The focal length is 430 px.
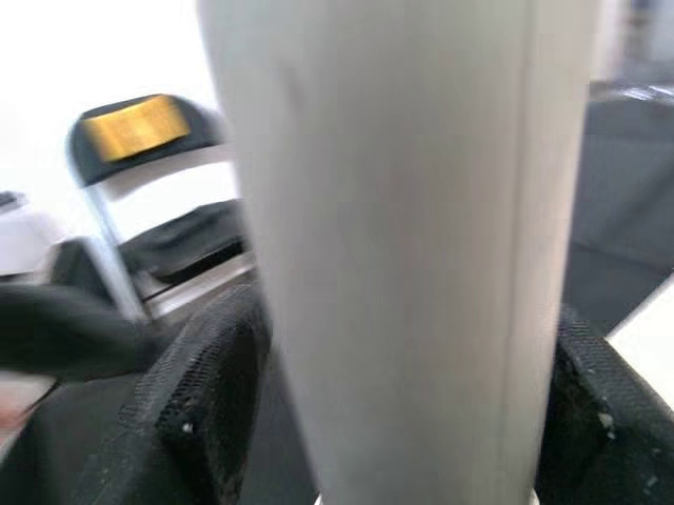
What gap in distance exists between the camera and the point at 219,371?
6.6 cm

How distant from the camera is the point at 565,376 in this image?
62 mm

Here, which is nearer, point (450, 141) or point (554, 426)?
point (450, 141)

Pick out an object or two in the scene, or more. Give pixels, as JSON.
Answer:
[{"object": "folding chair", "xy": [157, 200]}]

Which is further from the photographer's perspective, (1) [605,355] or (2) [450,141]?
(1) [605,355]

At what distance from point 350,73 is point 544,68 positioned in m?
0.02

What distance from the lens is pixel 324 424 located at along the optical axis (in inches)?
2.38

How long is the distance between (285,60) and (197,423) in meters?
0.05

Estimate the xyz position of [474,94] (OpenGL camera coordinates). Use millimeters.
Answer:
(13, 15, -41)

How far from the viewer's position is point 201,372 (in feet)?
0.21

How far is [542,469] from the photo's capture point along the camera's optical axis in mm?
66

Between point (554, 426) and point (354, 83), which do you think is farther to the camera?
point (554, 426)

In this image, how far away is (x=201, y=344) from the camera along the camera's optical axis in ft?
0.22

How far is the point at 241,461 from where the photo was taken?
0.232ft

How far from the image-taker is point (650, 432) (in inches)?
2.16

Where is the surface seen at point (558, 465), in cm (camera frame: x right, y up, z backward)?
(3.3, -3.2, -6.4)
